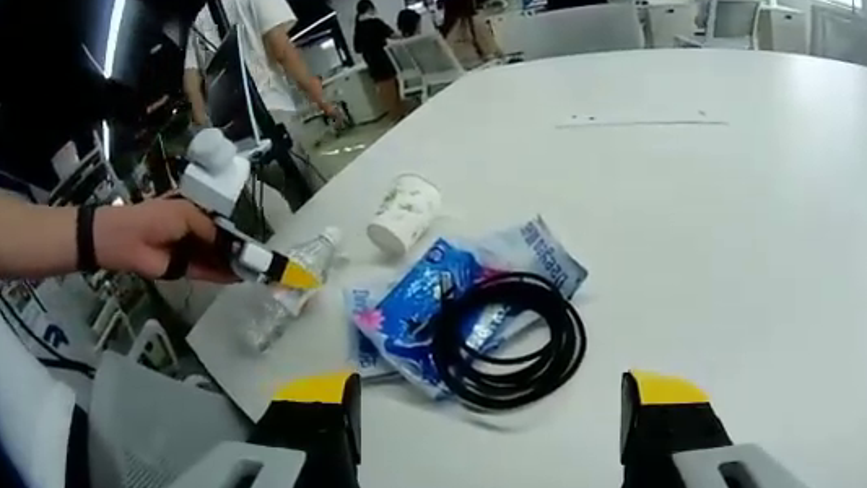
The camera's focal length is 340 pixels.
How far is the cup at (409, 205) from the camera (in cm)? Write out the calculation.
Actual size ≈ 9.8 cm
Opposite edges: (382, 251), (426, 180)
Size in pixels = √((426 − 382)² + (251 − 180)²) = 84 px
Depth = focal length × actual size / size in pixels = 340 × 9.8 / 84 = 39.7 cm
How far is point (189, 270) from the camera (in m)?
0.258
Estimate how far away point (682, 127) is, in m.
0.451
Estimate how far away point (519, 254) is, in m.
0.319
